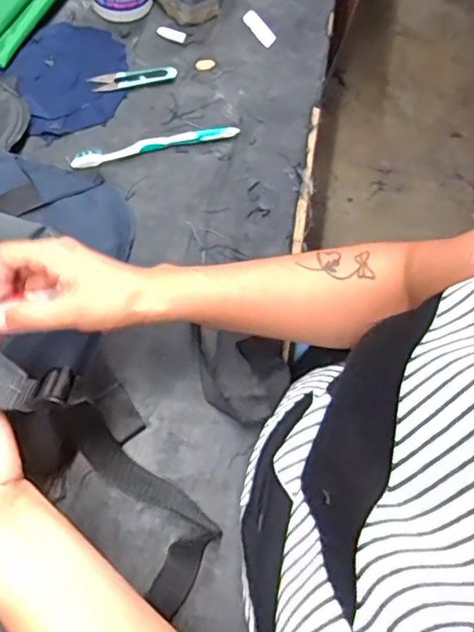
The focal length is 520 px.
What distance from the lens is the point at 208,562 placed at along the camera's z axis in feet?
1.411

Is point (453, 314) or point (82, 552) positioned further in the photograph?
point (82, 552)

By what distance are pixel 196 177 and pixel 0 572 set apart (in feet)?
1.195

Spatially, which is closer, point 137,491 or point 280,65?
point 137,491

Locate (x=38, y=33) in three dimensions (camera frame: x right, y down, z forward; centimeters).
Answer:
(-24.2, -34.5, 55.8)

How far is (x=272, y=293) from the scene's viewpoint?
1.279ft

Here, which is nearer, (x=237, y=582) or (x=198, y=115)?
(x=237, y=582)

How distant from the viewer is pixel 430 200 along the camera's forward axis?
1574 millimetres

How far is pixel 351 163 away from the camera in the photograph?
1.554 meters

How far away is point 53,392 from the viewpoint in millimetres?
356

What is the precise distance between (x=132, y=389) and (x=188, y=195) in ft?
0.638

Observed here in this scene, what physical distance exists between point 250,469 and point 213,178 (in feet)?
0.878

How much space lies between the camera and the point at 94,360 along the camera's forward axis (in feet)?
1.487

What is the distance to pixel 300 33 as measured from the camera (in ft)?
2.032

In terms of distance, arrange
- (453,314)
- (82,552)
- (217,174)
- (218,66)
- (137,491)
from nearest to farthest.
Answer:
1. (453,314)
2. (82,552)
3. (137,491)
4. (217,174)
5. (218,66)

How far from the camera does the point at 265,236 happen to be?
0.517 m

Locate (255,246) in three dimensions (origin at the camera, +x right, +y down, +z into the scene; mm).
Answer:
(16, -71, 513)

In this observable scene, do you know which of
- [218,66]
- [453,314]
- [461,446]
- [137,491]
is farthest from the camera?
[218,66]

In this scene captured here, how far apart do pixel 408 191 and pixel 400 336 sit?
1400 mm

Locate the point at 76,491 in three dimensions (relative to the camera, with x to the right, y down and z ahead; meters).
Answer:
(-0.124, 0.126, 0.423)

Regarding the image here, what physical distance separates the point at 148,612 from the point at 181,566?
0.209 feet

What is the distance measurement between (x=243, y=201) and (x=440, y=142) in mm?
1334

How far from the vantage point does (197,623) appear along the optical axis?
1.360 ft
